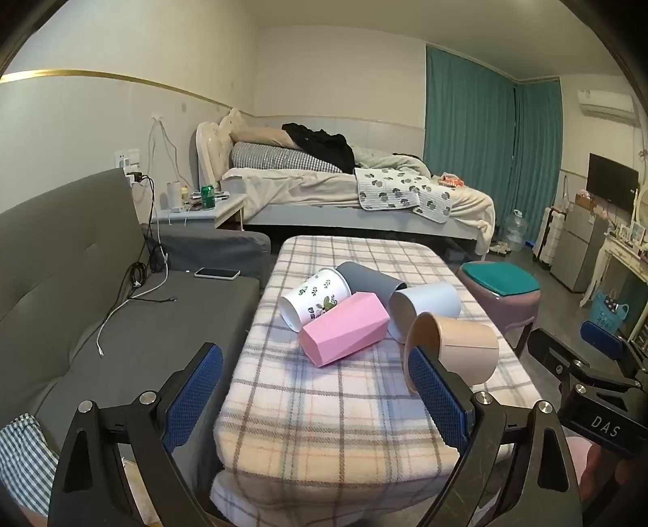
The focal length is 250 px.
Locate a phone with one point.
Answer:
(217, 273)

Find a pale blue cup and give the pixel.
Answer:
(427, 306)

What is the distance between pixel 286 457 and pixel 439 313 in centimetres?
24.6

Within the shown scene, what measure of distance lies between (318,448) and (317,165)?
5.434 feet

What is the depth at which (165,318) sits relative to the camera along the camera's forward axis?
62.6cm

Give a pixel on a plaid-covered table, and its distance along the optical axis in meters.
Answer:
(324, 405), 0.231 meters

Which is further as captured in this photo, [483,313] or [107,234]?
[107,234]

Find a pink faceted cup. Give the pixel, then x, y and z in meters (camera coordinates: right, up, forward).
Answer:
(344, 328), at (0.033, -0.056, 0.268)

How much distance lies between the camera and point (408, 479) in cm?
15.5

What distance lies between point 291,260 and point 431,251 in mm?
373

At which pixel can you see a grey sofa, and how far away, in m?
(101, 292), 0.574 m

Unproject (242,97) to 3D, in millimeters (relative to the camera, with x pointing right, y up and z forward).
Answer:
(-744, 1867, 2016)

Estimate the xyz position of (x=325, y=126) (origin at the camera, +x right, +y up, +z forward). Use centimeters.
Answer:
(12.4, 179.8, 257.6)

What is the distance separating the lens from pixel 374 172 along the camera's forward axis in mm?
1548

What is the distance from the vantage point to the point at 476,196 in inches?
57.15

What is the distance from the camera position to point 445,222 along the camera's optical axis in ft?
4.945

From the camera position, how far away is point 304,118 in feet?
8.293

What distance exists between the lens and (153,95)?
31.13 inches

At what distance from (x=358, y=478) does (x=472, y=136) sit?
3763 millimetres

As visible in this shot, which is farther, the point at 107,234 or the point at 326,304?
the point at 107,234

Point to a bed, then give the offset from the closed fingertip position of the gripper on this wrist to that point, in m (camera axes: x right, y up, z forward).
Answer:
(344, 191), offset (0.192, 0.585, 1.377)

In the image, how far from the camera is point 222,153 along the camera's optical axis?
1507 mm

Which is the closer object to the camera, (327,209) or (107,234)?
(107,234)
